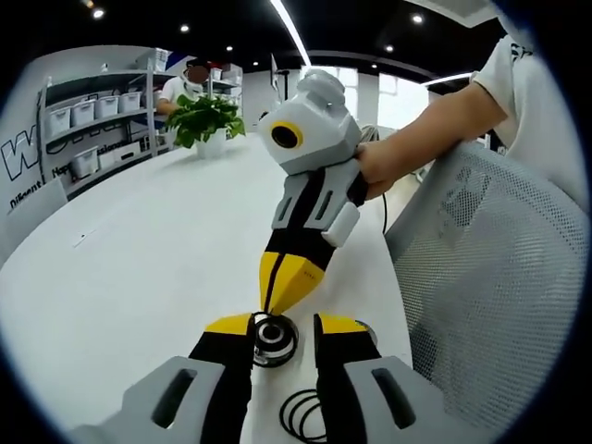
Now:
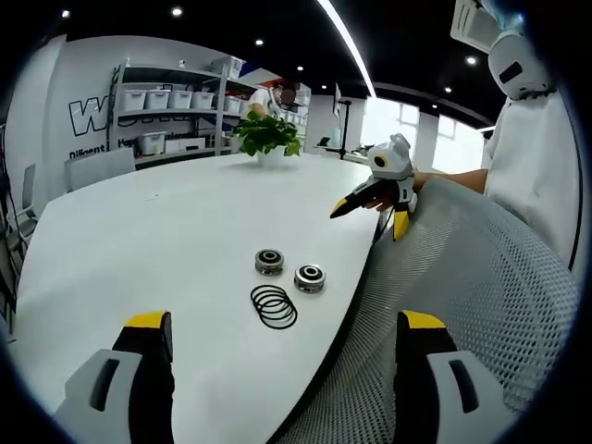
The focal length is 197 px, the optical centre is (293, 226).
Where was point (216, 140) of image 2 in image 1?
[151, 140]
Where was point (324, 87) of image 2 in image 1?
[256, 64]
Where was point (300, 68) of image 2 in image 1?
[229, 49]
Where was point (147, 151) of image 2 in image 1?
[82, 173]
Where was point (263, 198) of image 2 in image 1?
[214, 201]
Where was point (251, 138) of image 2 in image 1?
[185, 127]
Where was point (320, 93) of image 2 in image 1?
[253, 71]
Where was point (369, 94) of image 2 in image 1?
[304, 64]
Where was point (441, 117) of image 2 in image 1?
[381, 75]
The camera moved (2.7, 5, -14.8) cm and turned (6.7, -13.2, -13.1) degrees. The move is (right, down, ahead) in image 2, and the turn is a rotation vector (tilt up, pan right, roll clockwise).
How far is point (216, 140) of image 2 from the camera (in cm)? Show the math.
In image 1: (151, 140)
Lens distortion: too large to triangulate
Depth by eye ≈ 243.5 cm
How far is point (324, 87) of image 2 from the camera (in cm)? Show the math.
In image 1: (256, 64)
Lens distortion: too large to triangulate
Depth by eye ≈ 456.0 cm
